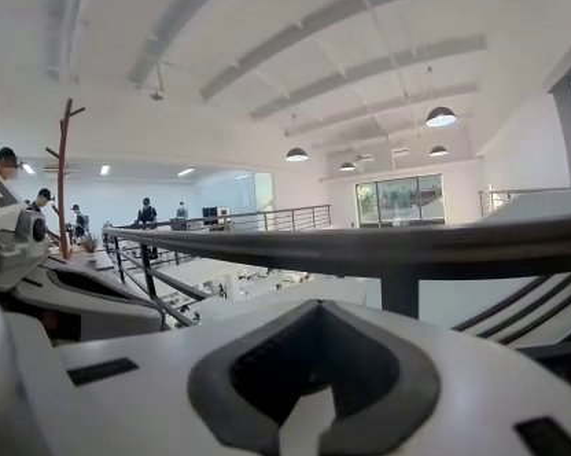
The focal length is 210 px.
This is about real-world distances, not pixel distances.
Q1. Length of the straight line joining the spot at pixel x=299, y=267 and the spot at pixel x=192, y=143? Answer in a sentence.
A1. The distance is about 15.5ft.

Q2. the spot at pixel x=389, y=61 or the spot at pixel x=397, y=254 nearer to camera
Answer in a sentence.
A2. The spot at pixel x=397, y=254 is closest.

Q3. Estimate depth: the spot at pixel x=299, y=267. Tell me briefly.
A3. 1.3ft.

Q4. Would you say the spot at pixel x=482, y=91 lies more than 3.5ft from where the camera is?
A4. Yes

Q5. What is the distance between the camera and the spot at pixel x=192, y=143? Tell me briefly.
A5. About 13.8ft.

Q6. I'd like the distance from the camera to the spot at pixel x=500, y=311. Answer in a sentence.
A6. Its depth is about 3.7ft.

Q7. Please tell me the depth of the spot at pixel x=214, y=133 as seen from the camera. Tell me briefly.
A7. Maybe 14.8ft.

